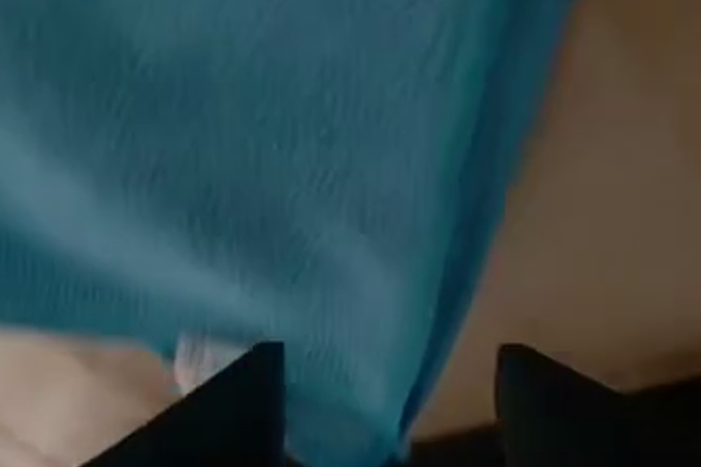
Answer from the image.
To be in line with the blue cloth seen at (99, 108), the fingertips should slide 5 centimeters to the left.
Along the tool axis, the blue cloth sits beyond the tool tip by 3 centimeters.
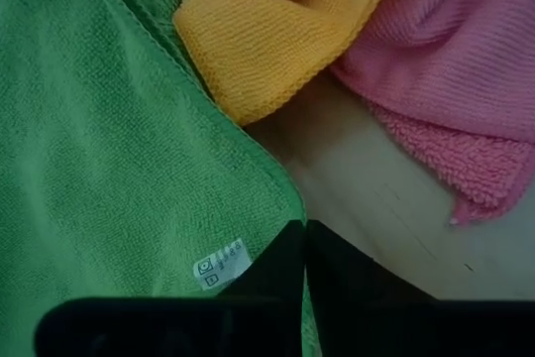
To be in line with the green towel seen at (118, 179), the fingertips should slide 8 centimeters to the left.
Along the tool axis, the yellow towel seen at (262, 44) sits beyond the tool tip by 3 centimeters.
